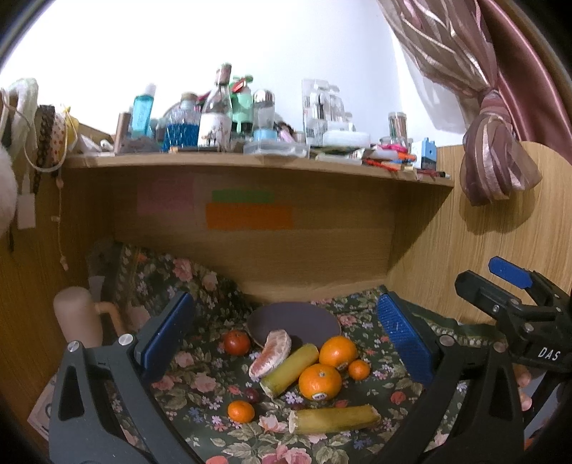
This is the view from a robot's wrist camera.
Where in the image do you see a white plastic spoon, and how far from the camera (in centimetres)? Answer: I don't see a white plastic spoon.
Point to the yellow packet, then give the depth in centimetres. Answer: This image doesn't seem to have a yellow packet in it.
